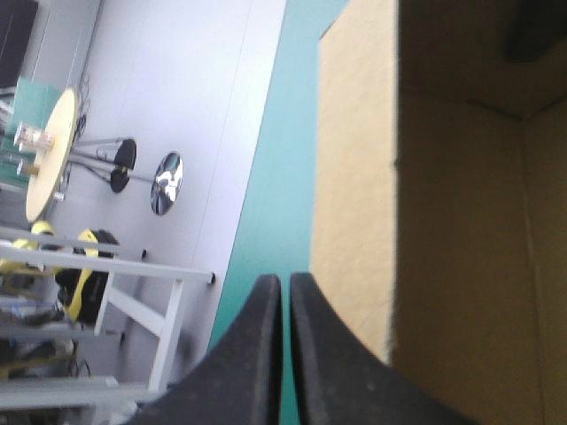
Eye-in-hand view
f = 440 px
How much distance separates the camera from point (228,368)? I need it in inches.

2.9 in.

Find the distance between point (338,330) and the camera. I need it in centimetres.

8.6 cm.

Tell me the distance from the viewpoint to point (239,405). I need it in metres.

0.062 m.

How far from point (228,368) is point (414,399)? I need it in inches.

1.2 in.

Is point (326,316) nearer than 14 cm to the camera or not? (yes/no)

Yes.

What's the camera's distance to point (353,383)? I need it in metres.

0.068 m.

